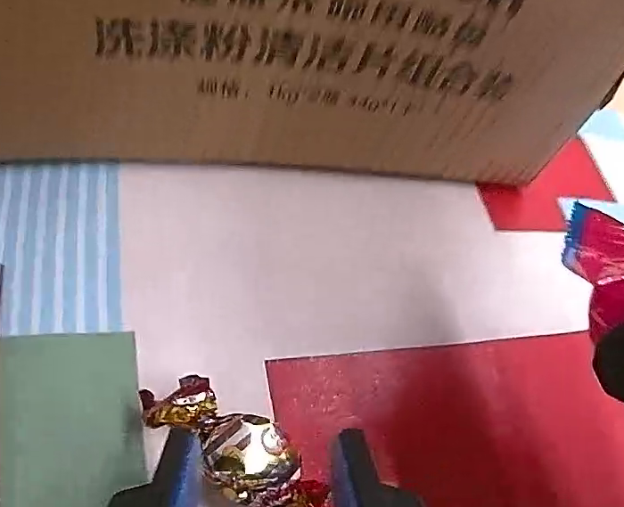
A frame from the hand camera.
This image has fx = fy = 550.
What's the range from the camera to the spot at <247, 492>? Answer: 4.7 inches
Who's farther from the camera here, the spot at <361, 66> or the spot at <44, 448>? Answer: the spot at <361, 66>
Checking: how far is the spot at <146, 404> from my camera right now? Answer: 5.4 inches
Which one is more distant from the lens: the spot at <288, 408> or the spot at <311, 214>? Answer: the spot at <311, 214>
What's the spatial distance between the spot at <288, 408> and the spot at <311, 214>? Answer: 2.8 inches
